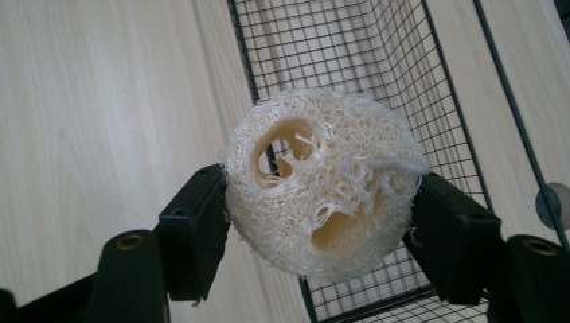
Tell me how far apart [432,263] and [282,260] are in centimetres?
3.9

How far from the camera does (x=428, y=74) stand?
30.0 centimetres

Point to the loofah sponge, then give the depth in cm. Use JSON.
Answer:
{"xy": [323, 185], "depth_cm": 7.7}

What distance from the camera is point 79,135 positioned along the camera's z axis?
260 mm

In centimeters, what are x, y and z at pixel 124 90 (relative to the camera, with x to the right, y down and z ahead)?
(-14.8, -6.6, 26.9)

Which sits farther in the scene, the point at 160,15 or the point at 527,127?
the point at 527,127

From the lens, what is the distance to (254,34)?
0.943 feet

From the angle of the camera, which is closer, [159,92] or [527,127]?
[159,92]

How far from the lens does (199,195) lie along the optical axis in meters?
0.075

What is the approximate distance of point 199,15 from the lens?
285 mm

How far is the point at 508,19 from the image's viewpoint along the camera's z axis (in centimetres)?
31.6

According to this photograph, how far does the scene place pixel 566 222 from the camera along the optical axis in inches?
11.62

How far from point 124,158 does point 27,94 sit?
4.08 inches

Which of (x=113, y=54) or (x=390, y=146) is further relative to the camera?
(x=113, y=54)

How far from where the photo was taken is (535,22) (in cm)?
31.8

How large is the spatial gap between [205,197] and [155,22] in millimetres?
271

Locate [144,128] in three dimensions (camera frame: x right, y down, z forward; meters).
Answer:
(-0.128, -0.031, 0.267)

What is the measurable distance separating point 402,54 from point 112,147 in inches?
11.70
